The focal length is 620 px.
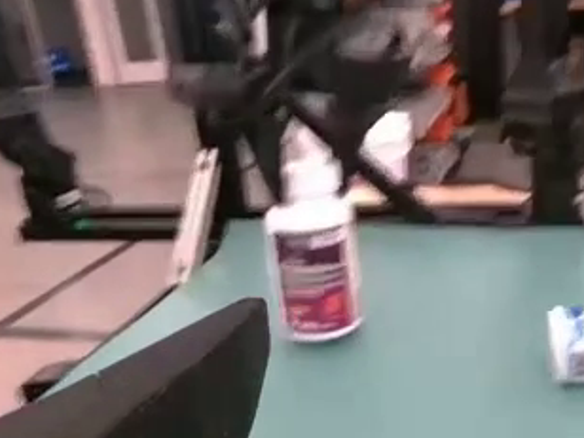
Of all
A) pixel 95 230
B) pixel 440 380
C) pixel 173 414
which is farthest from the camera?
pixel 95 230

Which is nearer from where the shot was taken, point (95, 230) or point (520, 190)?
point (520, 190)

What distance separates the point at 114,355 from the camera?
0.51m

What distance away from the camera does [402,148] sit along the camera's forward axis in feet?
7.62

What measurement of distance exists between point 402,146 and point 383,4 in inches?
30.00

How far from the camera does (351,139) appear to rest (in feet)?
1.52

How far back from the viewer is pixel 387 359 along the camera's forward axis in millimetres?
442

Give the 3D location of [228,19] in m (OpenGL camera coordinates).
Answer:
(-0.060, 0.197, -0.627)

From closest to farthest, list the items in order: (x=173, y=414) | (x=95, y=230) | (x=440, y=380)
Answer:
(x=173, y=414) < (x=440, y=380) < (x=95, y=230)

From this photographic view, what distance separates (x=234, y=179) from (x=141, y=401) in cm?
63.1

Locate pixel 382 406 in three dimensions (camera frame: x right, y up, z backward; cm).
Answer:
(5.9, -12.2, -39.4)

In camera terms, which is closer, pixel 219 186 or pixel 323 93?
pixel 323 93

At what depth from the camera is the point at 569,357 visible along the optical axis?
36.6cm

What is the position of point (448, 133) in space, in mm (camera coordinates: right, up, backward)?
(852, 465, -3244)

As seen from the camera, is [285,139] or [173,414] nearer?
[173,414]

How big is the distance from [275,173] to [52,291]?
2410 mm

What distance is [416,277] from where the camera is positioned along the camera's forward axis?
0.55 meters

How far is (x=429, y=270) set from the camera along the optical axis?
0.56 meters

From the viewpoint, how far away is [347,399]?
1.337 ft

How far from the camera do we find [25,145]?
0.76 metres

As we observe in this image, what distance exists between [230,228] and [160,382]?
637 mm

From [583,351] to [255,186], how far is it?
1.420 ft

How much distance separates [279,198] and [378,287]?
14.3 cm
